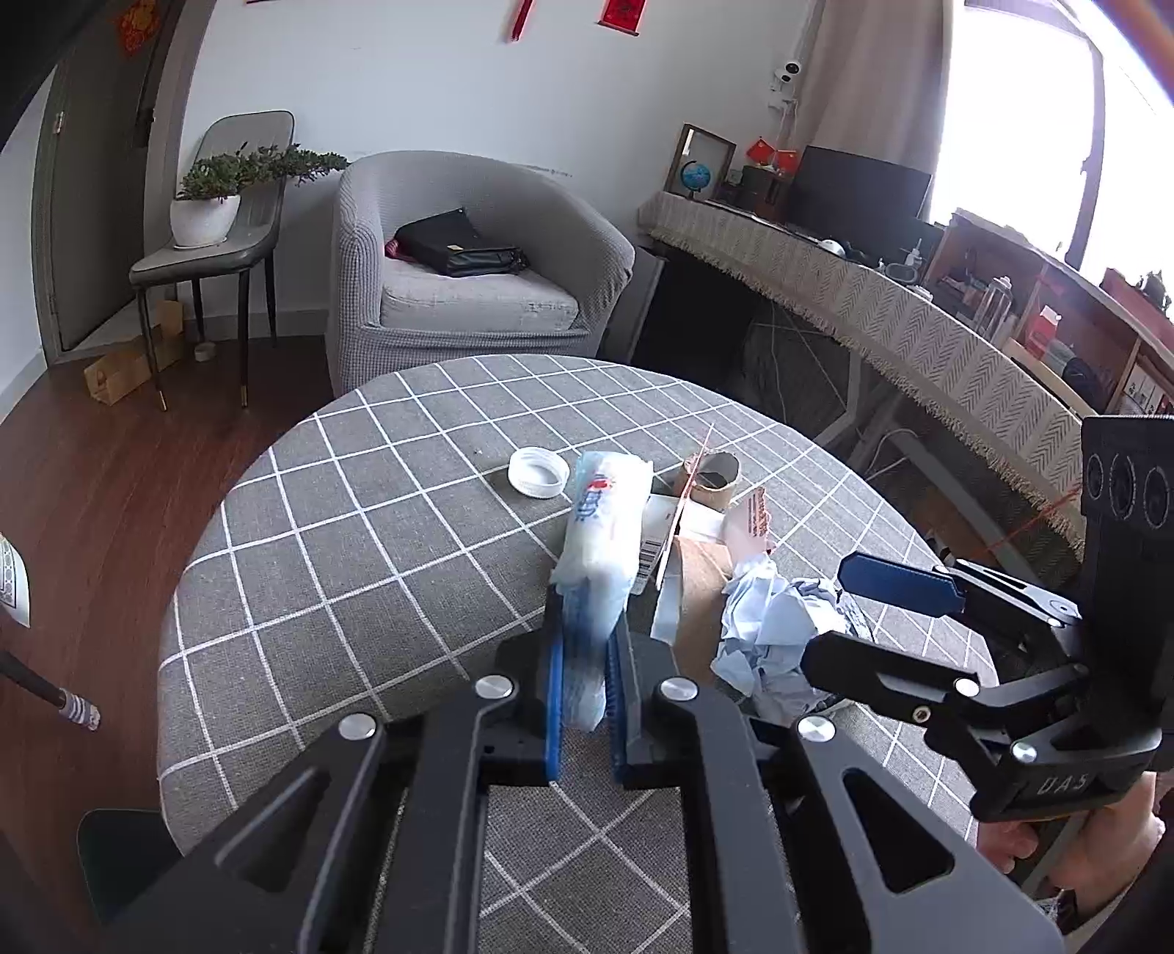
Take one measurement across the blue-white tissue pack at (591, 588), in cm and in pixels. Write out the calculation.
Actual span ≈ 1.8 cm
Endpoints: (551, 580), (628, 596)
Span in pixels = sqrt((628 - 551)^2 + (596 - 580)^2) = 79 px
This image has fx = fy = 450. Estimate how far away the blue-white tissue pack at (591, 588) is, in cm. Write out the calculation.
Distance = focal length * actual span / span in pixels = 450 * 1.8 / 79 = 10.3 cm
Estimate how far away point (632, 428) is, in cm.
30.7
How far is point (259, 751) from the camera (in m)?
0.097
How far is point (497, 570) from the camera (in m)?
0.186
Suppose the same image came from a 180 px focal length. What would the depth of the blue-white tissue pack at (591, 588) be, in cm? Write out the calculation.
Distance = focal length * actual span / span in pixels = 180 * 1.8 / 79 = 4.1 cm
